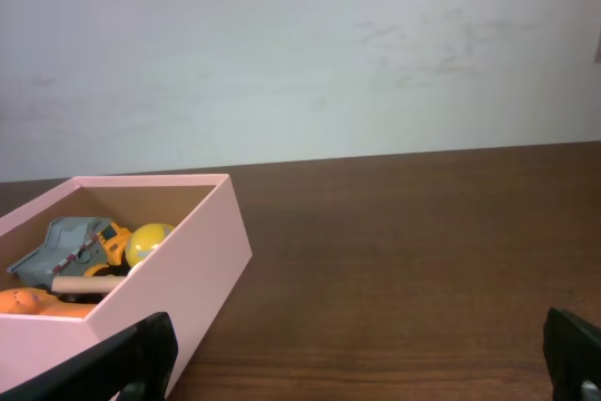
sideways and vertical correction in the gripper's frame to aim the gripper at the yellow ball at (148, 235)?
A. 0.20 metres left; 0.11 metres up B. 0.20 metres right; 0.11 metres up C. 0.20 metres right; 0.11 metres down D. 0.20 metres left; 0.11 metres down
D
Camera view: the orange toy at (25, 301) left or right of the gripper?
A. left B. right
A
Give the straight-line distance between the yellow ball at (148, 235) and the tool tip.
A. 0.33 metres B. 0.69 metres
A
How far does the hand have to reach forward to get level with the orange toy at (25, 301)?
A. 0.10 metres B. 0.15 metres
B
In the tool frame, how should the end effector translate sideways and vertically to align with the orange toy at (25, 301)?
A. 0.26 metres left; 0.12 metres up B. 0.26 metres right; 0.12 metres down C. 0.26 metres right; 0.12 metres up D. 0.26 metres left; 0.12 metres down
D
